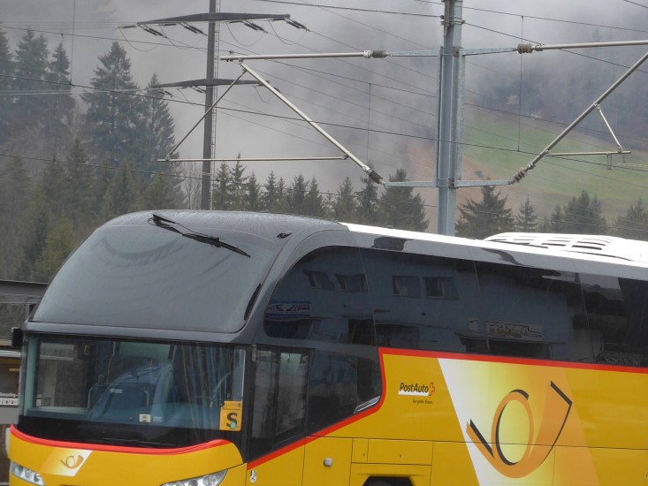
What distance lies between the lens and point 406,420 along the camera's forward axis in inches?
661

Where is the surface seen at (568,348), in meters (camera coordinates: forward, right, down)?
(18.85, 2.89, 1.25)

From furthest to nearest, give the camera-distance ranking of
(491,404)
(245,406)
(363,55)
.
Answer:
(363,55), (491,404), (245,406)

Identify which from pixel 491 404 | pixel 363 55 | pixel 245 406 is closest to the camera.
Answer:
pixel 245 406

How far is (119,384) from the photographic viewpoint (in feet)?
50.8

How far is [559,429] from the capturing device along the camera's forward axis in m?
18.7

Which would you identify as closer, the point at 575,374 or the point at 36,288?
the point at 575,374

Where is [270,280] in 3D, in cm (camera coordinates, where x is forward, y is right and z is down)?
(1540, -52, 36)

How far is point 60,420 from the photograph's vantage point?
51.5ft

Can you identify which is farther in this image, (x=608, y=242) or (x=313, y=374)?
(x=608, y=242)

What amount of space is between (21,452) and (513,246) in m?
6.34

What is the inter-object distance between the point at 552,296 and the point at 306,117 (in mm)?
7691

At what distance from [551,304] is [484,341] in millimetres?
1363

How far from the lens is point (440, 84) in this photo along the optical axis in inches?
979

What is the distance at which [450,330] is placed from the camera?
56.8ft

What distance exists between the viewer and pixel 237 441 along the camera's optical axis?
49.4 feet

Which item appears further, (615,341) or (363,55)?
(363,55)

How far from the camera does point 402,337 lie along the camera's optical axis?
16.7 meters

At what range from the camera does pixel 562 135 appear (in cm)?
2268

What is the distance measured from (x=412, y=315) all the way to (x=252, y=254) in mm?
2184

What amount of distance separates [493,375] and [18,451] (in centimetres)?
530

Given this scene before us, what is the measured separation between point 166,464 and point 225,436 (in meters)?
0.61

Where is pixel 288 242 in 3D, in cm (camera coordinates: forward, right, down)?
(1570, -35, 0)
